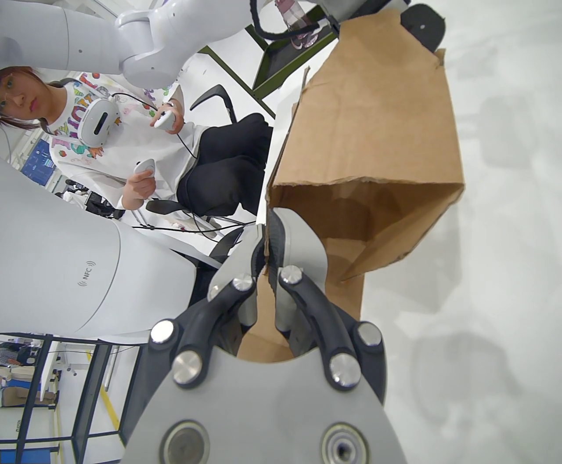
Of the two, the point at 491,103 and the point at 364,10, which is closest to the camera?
point at 364,10
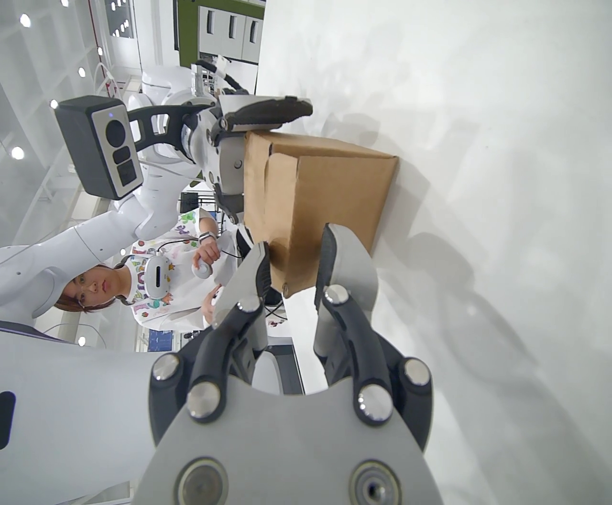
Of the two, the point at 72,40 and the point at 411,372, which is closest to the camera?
point at 411,372
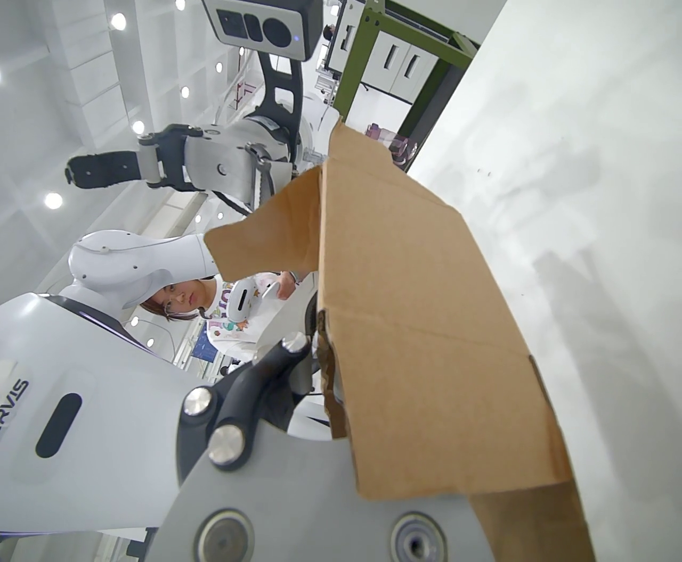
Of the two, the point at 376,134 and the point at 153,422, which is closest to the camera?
point at 153,422
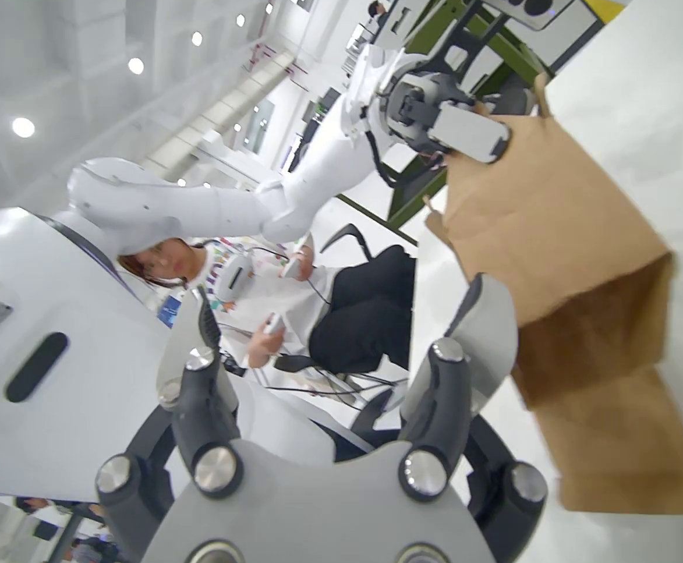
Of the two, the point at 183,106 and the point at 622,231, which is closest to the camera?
point at 622,231
